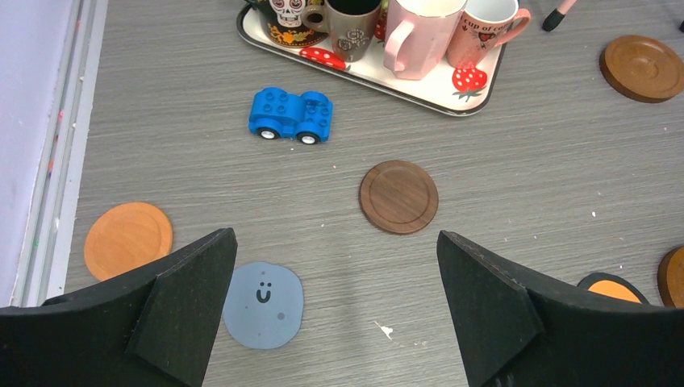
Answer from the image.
nearer item, the strawberry tray vs the plain orange coaster at 128,239 ... The plain orange coaster
object width the dark wood coaster at 398,196 ... 9.1cm
the plain orange coaster at 128,239 to the strawberry tray at 420,97 straight line ... 37.9cm
estimated depth of the dark wood coaster at 398,196 ... 39.5cm
measured distance the blue coaster at 263,303 to the dark wood coaster at 398,196 ... 18.5cm
